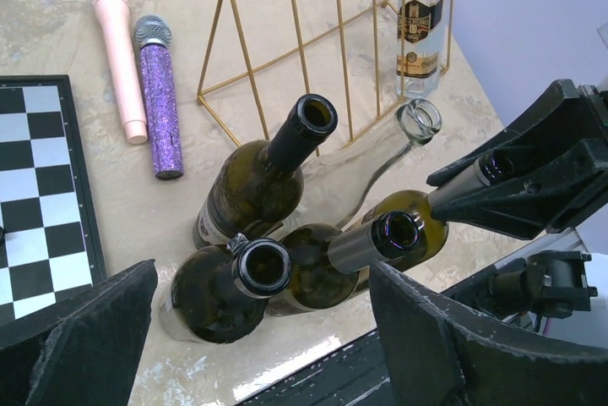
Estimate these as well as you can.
<question>Relative to the hand, does the wine bottle at pixel (329,253) fall on the left or right?</question>
<answer>right</answer>
<question>Give the along-axis distance from the fingertip plane to the wine bottle at pixel (329,253). [mm] A rough figure will do.</question>
<answer>73 mm ahead.</answer>
